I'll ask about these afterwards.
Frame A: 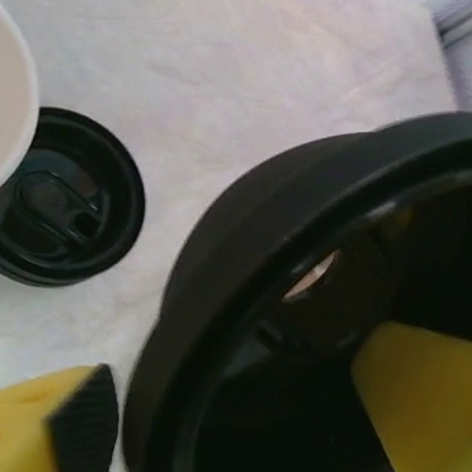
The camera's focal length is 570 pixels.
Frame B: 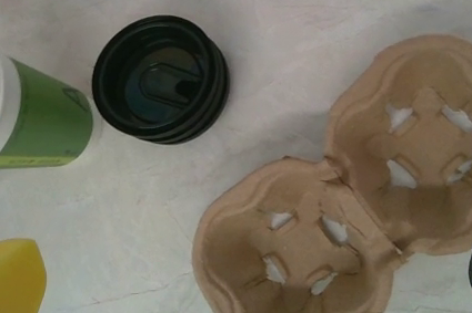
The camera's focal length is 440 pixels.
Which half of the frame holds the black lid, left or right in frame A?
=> left
